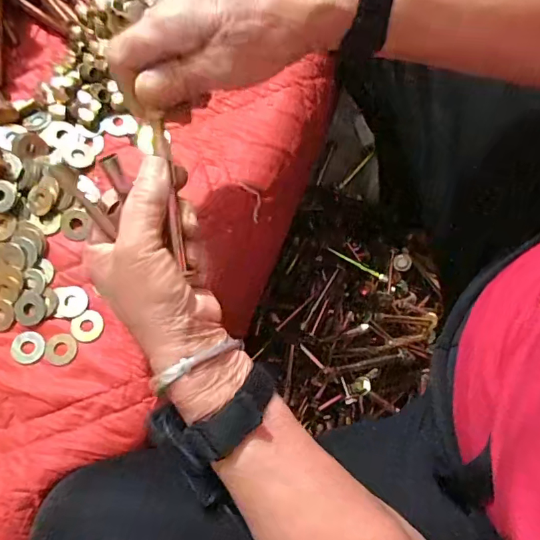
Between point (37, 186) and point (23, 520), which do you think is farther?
point (37, 186)

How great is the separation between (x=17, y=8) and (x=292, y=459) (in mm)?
458

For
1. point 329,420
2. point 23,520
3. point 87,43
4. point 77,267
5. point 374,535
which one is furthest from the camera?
point 329,420

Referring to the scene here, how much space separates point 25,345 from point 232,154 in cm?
22.7

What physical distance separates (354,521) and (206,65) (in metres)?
0.275

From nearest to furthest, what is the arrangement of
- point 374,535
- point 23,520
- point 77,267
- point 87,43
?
point 374,535 → point 23,520 → point 77,267 → point 87,43

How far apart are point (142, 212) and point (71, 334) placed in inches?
5.85

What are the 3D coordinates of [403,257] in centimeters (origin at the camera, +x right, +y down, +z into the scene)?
(18.9, -1.5, 65.5)

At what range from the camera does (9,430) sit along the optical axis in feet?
1.083

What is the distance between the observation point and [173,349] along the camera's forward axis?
0.259 m

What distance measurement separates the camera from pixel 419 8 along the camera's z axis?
0.289 metres

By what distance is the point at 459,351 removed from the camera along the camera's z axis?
13.03 inches

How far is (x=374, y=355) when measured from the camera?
0.585 meters

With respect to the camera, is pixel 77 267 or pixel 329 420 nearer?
pixel 77 267

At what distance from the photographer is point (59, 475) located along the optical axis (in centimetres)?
31.2

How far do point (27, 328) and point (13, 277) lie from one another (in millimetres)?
42

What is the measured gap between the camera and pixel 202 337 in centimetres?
27.0

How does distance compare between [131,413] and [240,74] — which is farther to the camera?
[131,413]

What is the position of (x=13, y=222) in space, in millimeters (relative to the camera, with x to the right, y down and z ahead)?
(-205, -36, 375)

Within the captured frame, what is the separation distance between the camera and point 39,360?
0.347 metres

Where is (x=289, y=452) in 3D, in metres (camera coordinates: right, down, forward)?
(0.012, 0.110, 0.265)

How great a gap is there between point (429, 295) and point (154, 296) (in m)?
0.534

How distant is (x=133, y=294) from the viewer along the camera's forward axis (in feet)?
0.833
